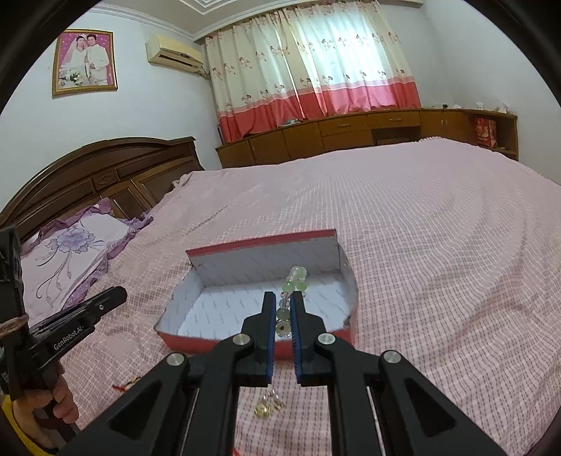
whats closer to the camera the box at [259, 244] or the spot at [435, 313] the spot at [435, 313]
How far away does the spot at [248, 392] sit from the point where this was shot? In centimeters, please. approximately 20.3cm
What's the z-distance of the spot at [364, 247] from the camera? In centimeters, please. approximately 37.3cm
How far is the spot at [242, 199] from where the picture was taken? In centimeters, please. approximately 85.9cm
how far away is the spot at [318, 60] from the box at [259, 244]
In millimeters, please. approximately 2472mm
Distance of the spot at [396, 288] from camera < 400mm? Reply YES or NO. YES
